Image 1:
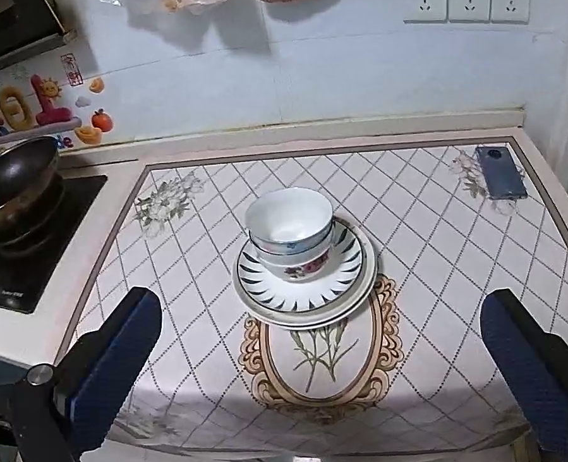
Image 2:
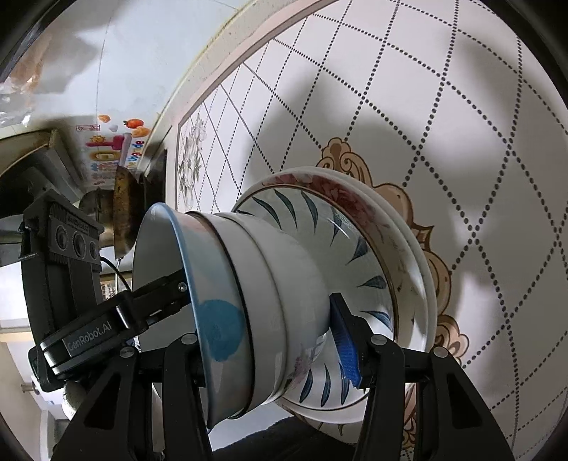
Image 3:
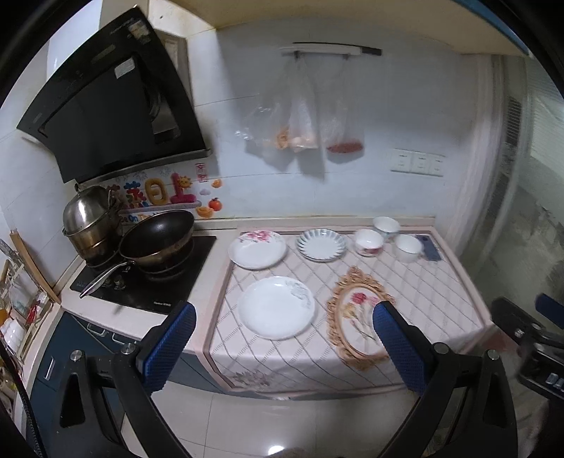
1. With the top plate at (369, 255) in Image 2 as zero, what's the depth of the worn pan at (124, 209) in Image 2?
The worn pan at (124, 209) in Image 2 is 35.8 cm farther back.
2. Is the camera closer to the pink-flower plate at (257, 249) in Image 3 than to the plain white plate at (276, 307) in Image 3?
no
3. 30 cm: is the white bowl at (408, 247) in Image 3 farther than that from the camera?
yes
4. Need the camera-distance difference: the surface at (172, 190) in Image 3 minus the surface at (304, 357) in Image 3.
Estimated 37.0 cm.
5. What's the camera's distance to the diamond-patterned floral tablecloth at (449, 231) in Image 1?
Estimated at 59.0 cm.
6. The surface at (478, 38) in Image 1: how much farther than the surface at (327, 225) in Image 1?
The surface at (478, 38) in Image 1 is 14.3 cm farther back.
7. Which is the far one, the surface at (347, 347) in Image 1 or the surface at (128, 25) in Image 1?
The surface at (128, 25) in Image 1, by depth.
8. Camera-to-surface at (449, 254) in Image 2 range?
Approximately 10.6 cm.
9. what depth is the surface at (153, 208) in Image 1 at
That's 76.0 cm.
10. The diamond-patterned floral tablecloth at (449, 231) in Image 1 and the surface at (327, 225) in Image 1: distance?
My estimate is 23.5 cm.
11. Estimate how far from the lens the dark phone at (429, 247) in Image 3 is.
Around 72.5 cm.
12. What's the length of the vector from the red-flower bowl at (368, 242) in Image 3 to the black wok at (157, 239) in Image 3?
I'd say 80.3 cm.
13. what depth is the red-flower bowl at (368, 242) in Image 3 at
About 71.6 cm.
